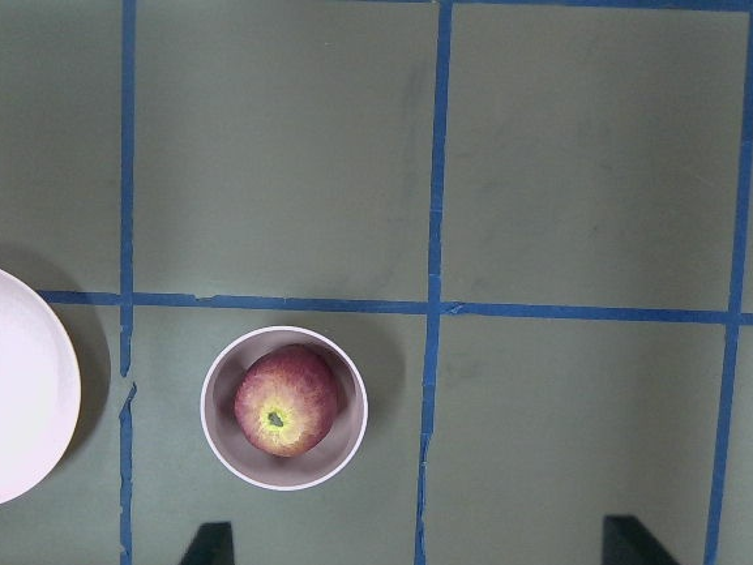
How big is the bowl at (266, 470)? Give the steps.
True size ≈ 12.0 cm
Edges: (201, 408), (367, 408)
Apparent size = 367 - 201 = 166 px
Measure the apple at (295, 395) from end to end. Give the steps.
True size ≈ 7.5 cm
Edges: (242, 431), (331, 372)
Apparent size = √((331 - 242)² + (431 - 372)²) = 107 px
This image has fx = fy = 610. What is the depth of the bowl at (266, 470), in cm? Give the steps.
Distance from the camera = focal length × true size / apparent size = 610 × 12.0 / 166 = 44.1 cm
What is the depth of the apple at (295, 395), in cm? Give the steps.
Distance from the camera = focal length × true size / apparent size = 610 × 7.5 / 107 = 42.8 cm
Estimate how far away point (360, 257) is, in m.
0.474
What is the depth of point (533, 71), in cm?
45.9
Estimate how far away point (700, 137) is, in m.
0.461
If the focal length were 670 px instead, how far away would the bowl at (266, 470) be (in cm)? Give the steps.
Distance from the camera = focal length × true size / apparent size = 670 × 12.0 / 166 = 48.4 cm
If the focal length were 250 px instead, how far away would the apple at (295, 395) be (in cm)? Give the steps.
Distance from the camera = focal length × true size / apparent size = 250 × 7.5 / 107 = 17.5 cm
